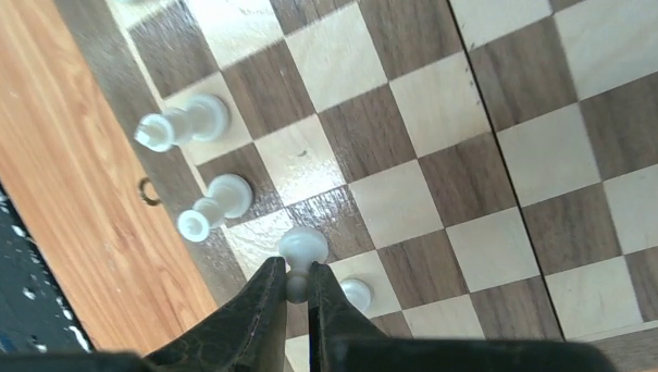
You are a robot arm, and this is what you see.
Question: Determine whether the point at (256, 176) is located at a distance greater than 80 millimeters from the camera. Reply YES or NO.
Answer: YES.

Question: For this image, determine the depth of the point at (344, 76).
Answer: 178 millimeters.

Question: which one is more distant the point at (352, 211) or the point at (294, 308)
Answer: The point at (352, 211).

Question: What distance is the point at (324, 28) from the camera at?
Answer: 175 millimeters.

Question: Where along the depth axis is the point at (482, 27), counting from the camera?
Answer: 164 millimeters.

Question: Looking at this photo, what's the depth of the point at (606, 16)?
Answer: 155 millimeters.

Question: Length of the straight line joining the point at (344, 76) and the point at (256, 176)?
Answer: 56 millimeters.

